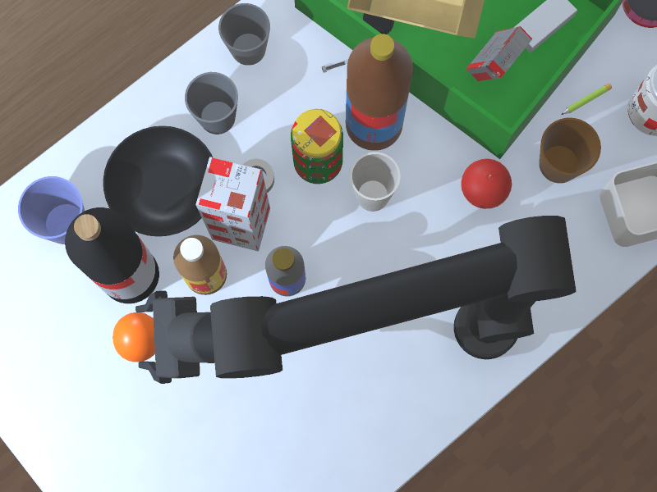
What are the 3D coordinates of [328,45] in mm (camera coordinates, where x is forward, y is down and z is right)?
(1802, -312, 1)

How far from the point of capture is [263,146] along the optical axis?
5.796ft

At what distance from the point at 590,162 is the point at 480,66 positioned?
0.216 meters

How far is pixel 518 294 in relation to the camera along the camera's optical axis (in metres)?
1.189

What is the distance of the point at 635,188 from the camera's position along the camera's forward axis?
174.7 centimetres

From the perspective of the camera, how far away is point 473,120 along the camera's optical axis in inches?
66.93

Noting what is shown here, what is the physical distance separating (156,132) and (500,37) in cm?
53.9

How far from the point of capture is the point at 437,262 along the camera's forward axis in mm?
1215

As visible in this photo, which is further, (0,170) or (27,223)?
(0,170)

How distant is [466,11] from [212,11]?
0.993 metres

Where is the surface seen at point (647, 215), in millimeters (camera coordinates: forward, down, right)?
(1737, -46, 478)

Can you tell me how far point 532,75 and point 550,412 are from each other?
0.907 metres

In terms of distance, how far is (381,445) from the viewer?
1.668 metres

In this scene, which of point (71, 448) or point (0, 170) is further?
point (0, 170)

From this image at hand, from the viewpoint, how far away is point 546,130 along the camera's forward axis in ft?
5.499

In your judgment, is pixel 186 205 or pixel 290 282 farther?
pixel 186 205

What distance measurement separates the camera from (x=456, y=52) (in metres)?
1.795
